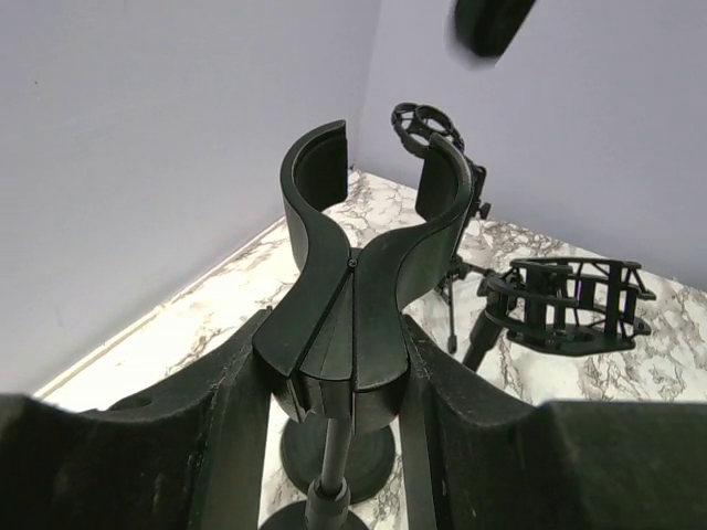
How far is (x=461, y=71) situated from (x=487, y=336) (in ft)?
1.893

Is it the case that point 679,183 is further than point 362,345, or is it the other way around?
point 679,183

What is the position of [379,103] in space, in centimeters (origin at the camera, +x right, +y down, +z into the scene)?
(4.6, -33.7, 87.0)

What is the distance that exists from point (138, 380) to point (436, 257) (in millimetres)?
404

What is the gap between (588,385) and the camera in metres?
0.528

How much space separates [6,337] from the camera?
0.375 m

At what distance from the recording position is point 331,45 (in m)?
0.684

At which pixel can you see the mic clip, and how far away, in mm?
[379,282], 128 mm

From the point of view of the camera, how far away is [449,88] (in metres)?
0.798

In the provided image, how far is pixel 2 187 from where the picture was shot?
1.077 ft

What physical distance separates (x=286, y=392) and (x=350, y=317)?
2.7cm

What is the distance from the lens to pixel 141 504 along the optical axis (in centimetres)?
6.0

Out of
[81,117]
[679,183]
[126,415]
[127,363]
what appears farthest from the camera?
[679,183]

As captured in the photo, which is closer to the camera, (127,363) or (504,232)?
(127,363)

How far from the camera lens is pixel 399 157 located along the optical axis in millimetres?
911

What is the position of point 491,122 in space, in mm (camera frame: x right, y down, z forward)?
(248, -273, 794)

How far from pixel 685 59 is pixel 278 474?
30.89 inches

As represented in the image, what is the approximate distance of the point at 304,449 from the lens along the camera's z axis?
392 mm
